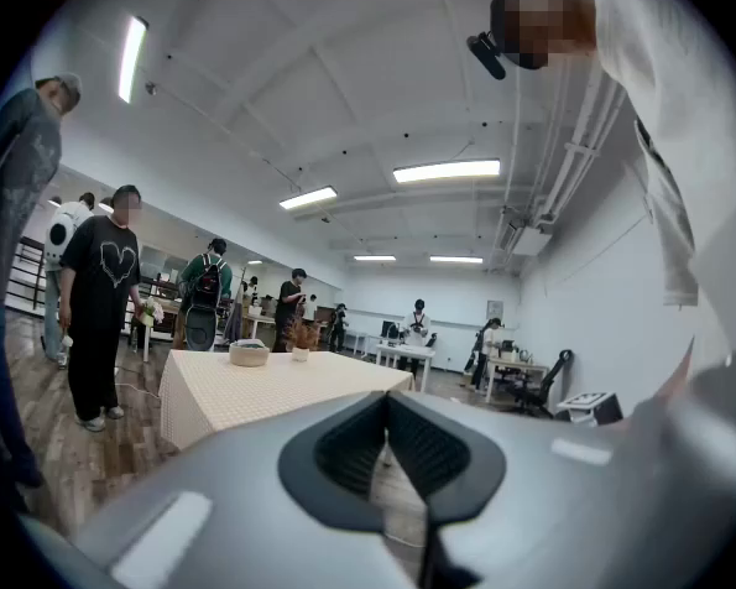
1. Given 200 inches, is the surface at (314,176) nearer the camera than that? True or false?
true
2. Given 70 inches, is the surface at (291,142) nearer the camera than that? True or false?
false
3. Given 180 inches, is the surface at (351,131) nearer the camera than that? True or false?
true
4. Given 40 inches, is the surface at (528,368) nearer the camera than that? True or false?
false
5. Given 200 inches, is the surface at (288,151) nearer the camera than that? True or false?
true
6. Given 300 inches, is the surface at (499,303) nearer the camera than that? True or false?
true
